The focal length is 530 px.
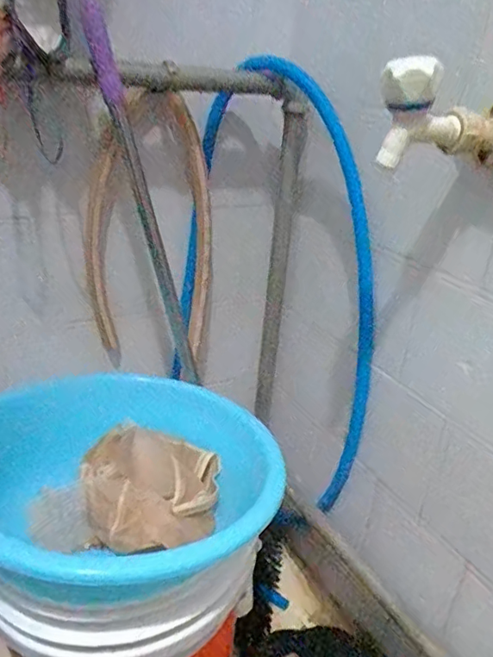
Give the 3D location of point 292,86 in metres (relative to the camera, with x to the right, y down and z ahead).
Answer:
(0.057, -0.300, 0.653)

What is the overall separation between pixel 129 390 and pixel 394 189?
0.42 m

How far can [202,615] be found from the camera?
19.59 inches

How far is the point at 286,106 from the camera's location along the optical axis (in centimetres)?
68.0

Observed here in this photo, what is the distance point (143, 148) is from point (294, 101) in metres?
0.20

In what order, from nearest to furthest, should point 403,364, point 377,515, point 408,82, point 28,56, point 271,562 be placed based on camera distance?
point 408,82 < point 28,56 < point 403,364 < point 377,515 < point 271,562

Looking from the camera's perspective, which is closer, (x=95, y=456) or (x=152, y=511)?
(x=152, y=511)

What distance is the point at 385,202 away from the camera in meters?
0.59

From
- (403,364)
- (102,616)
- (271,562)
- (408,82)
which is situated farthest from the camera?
(271,562)

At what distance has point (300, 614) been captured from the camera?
851 mm

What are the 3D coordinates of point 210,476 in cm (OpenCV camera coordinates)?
(-4.3, 17.9, 63.8)

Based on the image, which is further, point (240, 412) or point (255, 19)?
point (255, 19)

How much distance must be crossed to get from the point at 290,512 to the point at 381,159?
25.93 inches

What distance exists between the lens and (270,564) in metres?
0.90

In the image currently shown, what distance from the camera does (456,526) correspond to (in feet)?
2.03

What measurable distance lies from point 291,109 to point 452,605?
0.64 metres

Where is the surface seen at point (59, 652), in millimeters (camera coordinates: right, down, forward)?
(-167, 290, 471)

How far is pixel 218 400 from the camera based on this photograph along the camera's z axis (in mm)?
671

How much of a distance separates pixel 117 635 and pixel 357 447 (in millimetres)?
391

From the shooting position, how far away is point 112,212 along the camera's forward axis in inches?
27.12

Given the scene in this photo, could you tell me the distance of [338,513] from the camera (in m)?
0.76

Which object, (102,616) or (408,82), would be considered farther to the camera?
(102,616)

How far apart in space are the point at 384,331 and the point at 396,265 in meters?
0.09
